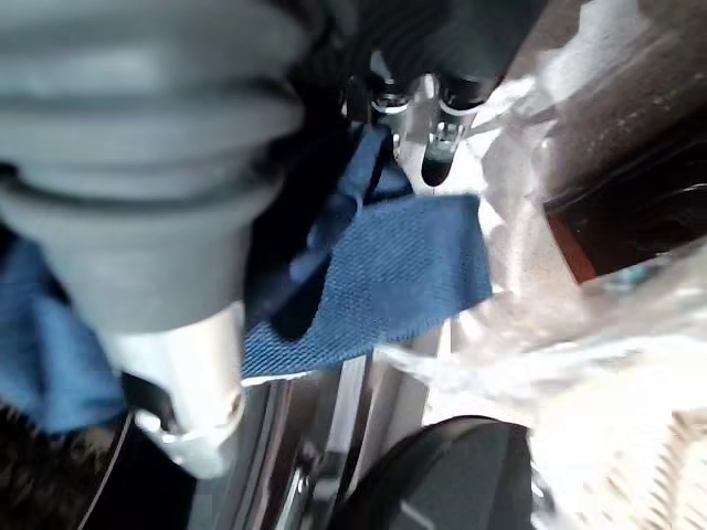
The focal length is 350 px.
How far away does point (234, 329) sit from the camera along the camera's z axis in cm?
6.9

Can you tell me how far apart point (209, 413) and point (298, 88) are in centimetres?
7.1

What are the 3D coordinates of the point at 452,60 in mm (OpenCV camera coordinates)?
(25, -47, 75)

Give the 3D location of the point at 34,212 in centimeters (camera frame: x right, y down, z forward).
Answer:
(-4.0, -0.9, 4.6)

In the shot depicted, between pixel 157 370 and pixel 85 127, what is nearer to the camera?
pixel 85 127

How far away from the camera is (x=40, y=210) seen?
46mm

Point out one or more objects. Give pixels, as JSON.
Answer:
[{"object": "blue cloth", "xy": [389, 279]}]

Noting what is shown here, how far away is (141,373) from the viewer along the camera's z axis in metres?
0.07

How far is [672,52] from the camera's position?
0.26 meters

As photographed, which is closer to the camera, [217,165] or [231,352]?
[217,165]

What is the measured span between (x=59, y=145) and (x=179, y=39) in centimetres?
1.9

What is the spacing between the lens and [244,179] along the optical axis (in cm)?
5.3

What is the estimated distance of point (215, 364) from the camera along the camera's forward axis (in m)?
0.07

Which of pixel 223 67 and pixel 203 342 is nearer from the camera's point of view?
pixel 223 67

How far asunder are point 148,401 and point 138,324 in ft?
0.06

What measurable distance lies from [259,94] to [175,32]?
0.48 inches

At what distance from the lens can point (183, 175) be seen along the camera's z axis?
0.05 meters

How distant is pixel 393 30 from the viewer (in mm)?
65
